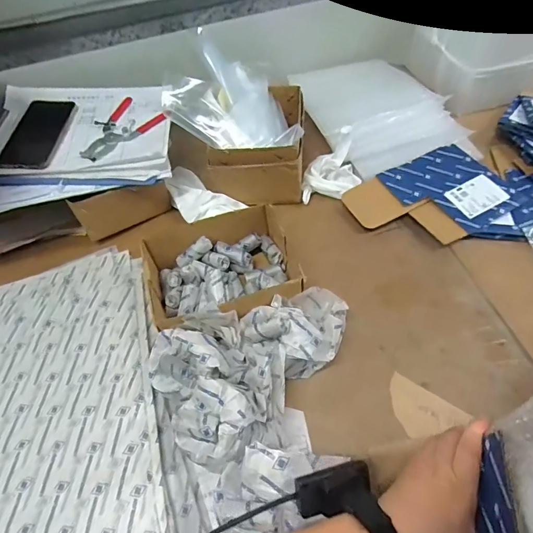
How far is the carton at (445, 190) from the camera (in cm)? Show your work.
Edge pixels: (341, 197), (532, 197)
Actual size across the line of sight: about 30.9 cm
Size in pixels = 532 - 341 = 191 px
Focal length: about 390 px
Depth = focal length * actual size / size in pixels = 390 * 30.9 / 191 = 63.1 cm
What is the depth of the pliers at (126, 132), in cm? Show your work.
Edge pixels: (81, 157), (161, 111)
Actual size across the line of sight: about 15.4 cm
Size in pixels = sqrt((161 - 81)^2 + (157 - 111)^2) = 92 px
Depth = focal length * actual size / size in pixels = 390 * 15.4 / 92 = 65.3 cm
